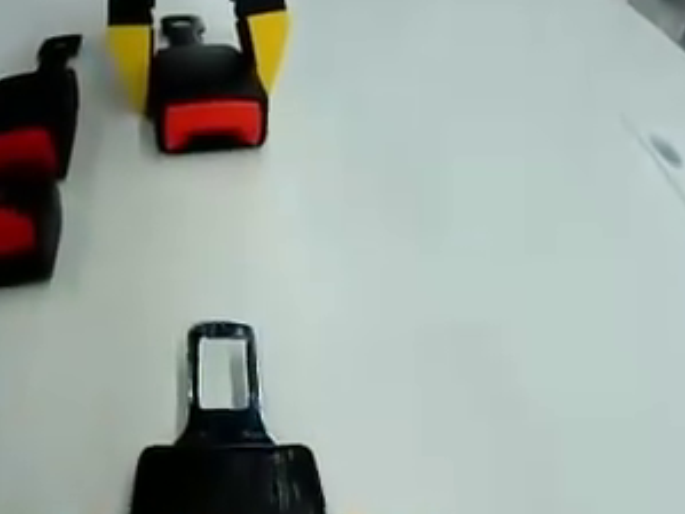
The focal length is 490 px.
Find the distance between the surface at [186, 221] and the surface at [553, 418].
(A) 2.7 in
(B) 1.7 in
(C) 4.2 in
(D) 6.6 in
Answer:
(D) 6.6 in
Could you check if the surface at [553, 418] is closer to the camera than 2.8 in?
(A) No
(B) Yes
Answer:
(A) No
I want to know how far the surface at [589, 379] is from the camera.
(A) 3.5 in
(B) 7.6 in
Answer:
(B) 7.6 in
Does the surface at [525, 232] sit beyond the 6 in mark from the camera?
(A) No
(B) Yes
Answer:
(B) Yes
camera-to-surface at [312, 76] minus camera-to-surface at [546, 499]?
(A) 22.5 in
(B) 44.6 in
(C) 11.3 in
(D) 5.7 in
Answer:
(D) 5.7 in
